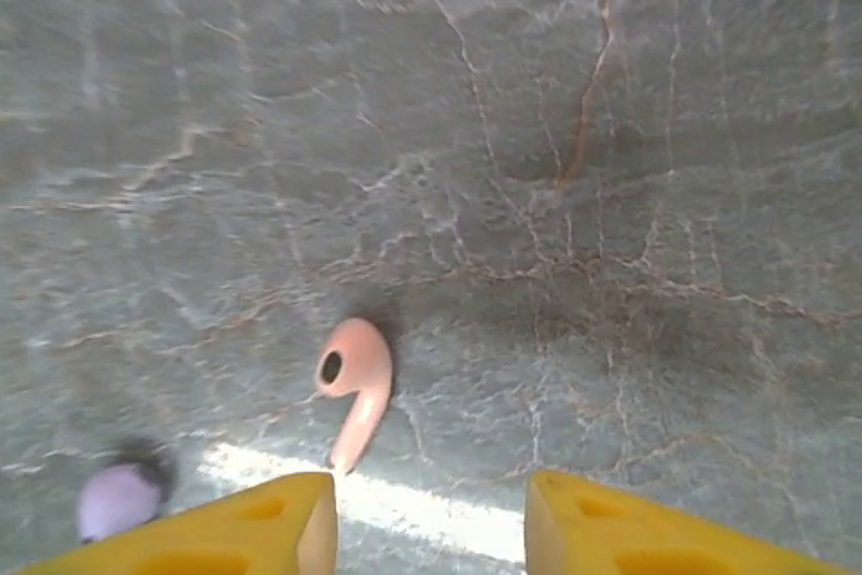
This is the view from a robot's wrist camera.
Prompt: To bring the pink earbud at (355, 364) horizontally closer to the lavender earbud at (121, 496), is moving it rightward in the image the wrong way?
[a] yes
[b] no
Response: a

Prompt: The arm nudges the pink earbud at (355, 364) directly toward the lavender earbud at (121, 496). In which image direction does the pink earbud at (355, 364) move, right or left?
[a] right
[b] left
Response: b

